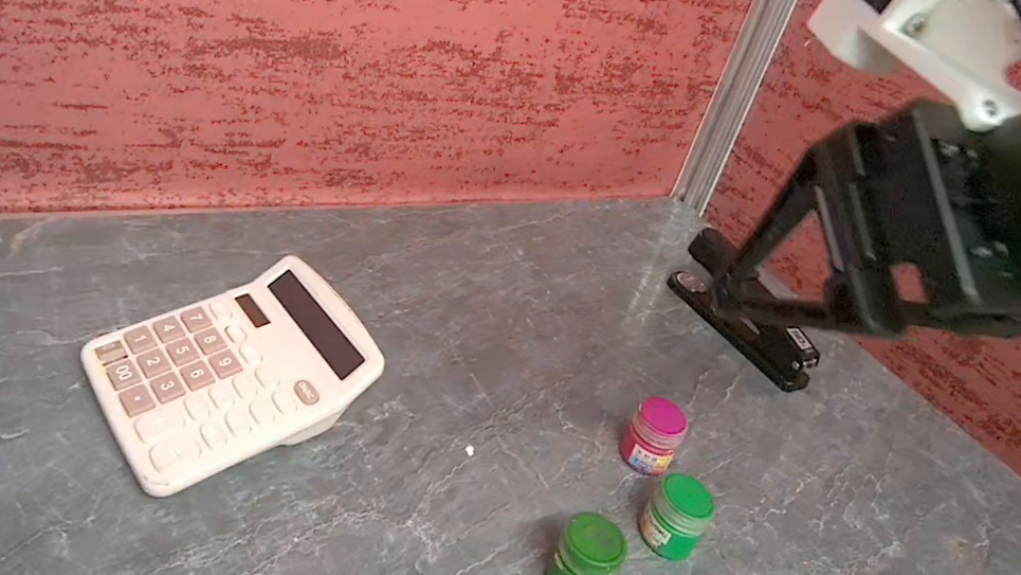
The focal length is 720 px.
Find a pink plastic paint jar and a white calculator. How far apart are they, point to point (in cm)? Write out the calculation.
Pink plastic paint jar: pixel (654, 434), depth ≈ 45.7 cm
White calculator: pixel (231, 377), depth ≈ 41.6 cm
Offset across the image ≈ 26.0 cm
Depth offset = 45.7 − 41.6 = 4.1 cm
Total distance = √(offset across the image² + depth offset²) = √(26.0² + 4.1²) = 26.3 cm
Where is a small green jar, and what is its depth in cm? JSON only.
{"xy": [584, 567], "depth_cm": 36.0}
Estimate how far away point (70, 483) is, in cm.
35.9
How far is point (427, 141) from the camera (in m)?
0.69
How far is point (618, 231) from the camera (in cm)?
74.8
